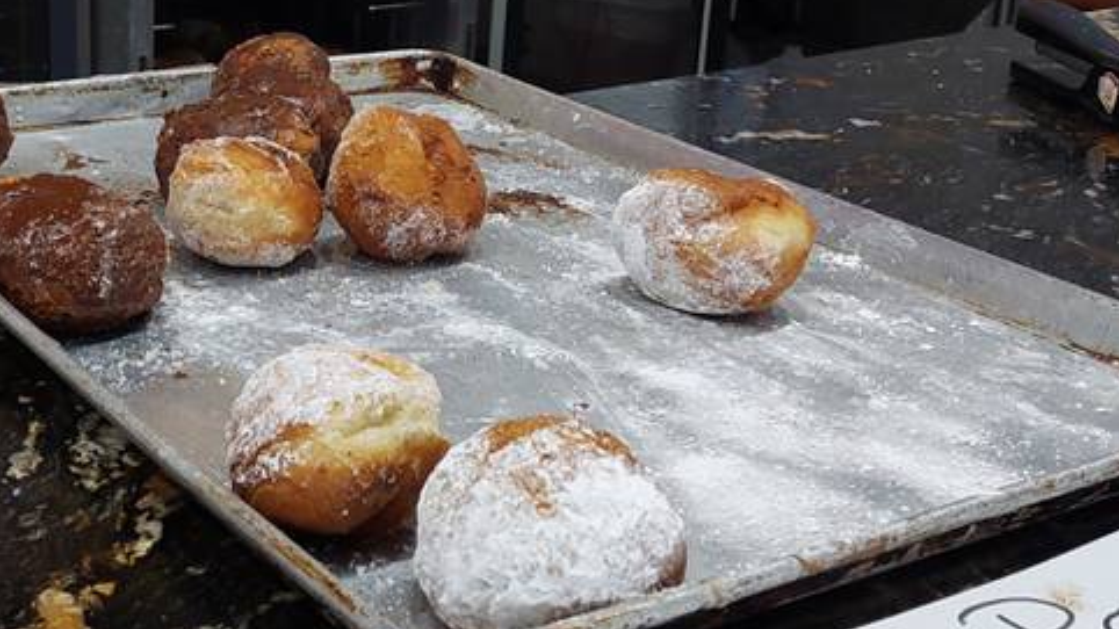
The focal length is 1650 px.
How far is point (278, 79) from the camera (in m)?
1.35
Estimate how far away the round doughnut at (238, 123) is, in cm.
123.1
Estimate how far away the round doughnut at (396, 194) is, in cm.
114.9
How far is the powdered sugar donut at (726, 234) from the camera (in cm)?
108.8
